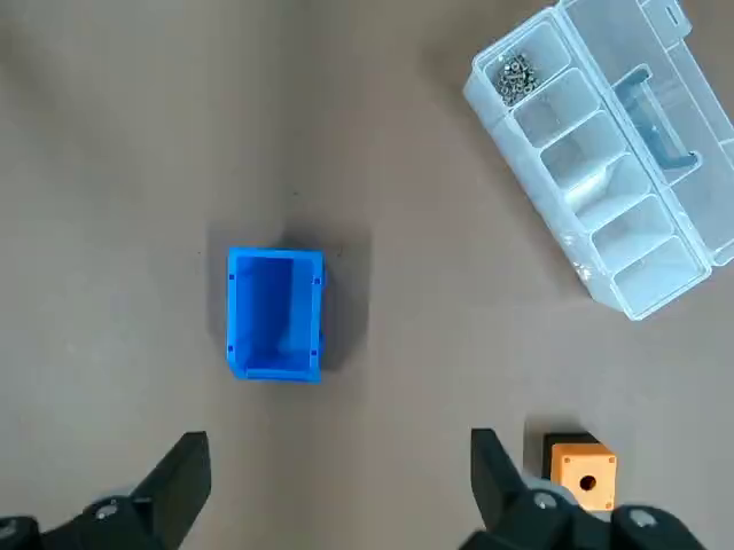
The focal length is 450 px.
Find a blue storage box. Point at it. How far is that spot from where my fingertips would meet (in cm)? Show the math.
Where the fingertips would meet: at (344, 432), depth ≈ 15.6 cm
Blue storage box: at (276, 285), depth ≈ 60.4 cm
Forward = object depth - fingertip depth = 60.4 - 15.6 = 44.8 cm
Right of the fingertips ≈ -11.6 cm
Down from the fingertips ≈ -4.3 cm
Total distance = √(forward² + right² + down²) = √(44.8² + (-11.6)² + (-4.3)²) = 46.5 cm
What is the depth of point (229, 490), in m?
0.643
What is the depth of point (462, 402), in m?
0.624
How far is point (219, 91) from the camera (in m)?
0.582
